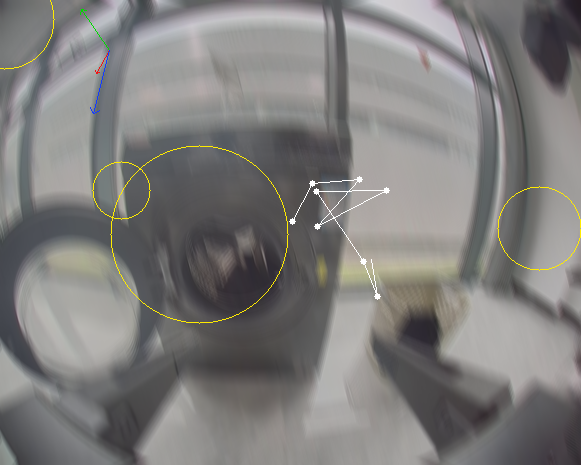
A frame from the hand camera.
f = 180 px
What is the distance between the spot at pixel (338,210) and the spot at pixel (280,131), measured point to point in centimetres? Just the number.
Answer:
23.0
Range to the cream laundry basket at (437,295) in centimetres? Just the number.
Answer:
71.0
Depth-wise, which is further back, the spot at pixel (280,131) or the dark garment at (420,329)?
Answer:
dark garment at (420,329)
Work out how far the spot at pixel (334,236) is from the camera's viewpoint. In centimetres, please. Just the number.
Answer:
45.8
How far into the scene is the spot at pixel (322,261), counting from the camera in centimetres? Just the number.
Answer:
47.2
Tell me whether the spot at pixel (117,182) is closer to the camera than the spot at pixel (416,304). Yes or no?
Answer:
no
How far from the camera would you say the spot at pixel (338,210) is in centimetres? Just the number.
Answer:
44.3
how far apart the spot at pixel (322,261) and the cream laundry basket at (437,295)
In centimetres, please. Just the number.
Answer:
70.5
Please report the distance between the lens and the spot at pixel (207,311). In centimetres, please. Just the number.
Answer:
48.6
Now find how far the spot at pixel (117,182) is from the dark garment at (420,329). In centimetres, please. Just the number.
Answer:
179.3
